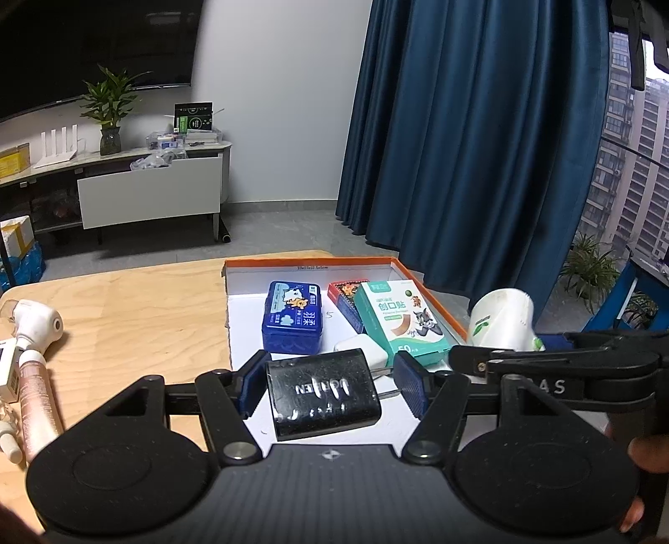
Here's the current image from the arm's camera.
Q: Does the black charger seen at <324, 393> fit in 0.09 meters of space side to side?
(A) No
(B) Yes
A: (B)
